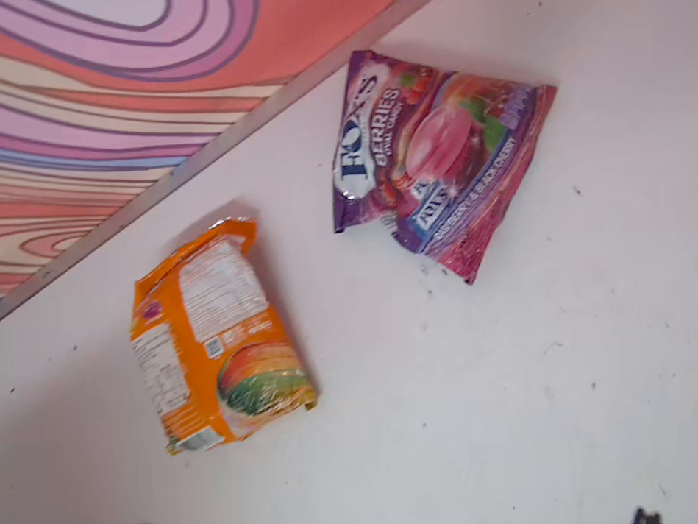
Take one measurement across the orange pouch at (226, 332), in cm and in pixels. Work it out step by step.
Actual size ~ 11.1 cm
Opposite edges: (140, 363), (277, 314)
Size in pixels = sqrt((277 - 140)**2 + (363 - 314)**2) = 145 px
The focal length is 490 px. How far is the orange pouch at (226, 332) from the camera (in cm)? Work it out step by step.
Depth = focal length * actual size / size in pixels = 490 * 11.1 / 145 = 37.5 cm
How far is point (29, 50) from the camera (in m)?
0.35
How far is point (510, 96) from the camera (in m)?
0.31
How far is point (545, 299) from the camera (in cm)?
30.8
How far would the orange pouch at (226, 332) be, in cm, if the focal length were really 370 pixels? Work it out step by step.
Depth = focal length * actual size / size in pixels = 370 * 11.1 / 145 = 28.3 cm
